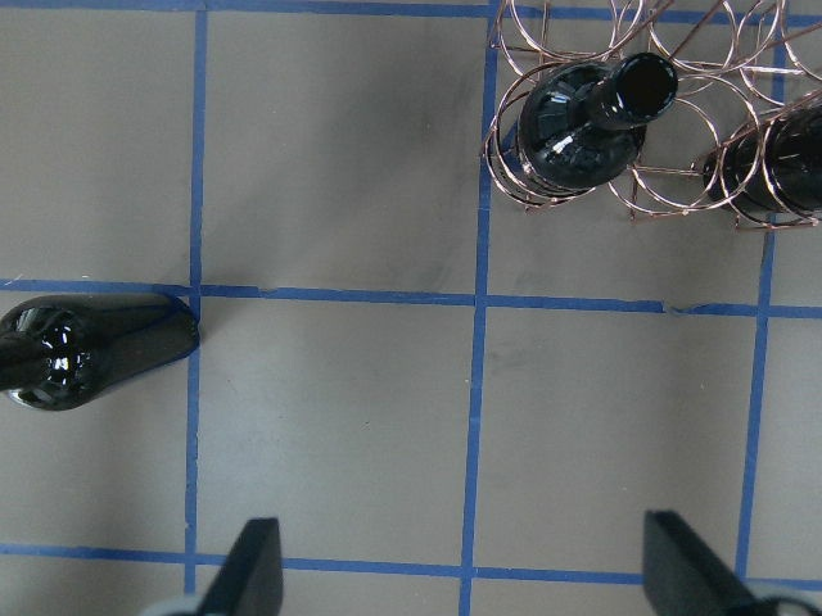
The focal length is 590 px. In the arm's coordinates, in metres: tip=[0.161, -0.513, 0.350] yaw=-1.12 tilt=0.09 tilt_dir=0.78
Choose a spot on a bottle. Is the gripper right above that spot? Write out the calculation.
Bottle: pixel (69, 347)
Going straight down, the gripper lands at: (441, 371)
Offset right in the image: about -0.221 m
Offset up in the image: about 0.036 m
Image right, in the arm's axes = (cos(yaw), sin(yaw)) = (cos(-1.12), sin(-1.12)) = (0.436, -0.900)
Image up, in the arm's axes = (-sin(yaw), cos(yaw)) = (0.900, 0.436)
Move = offset right * image right + offset up * image up = -0.221 * (0.436, -0.900) + 0.036 * (0.900, 0.436) = (-0.064, 0.215) m
Goal = tip + move = (0.161, -0.513) + (-0.064, 0.215) = (0.097, -0.298) m
Length of the move = sqrt((-0.064)^2 + 0.215^2) = 0.224 m
Lined up (within 0.02 m)? 0.224 >= 0.02, so no
